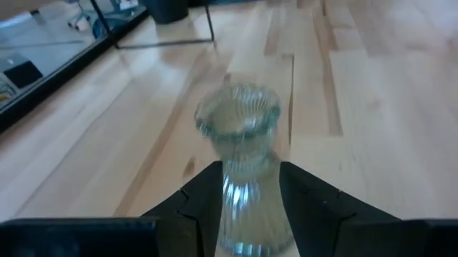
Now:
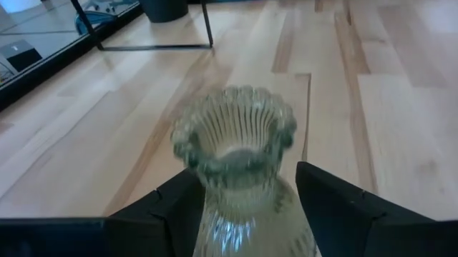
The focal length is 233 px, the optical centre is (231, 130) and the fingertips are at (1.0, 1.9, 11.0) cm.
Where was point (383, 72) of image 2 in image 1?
[349, 49]
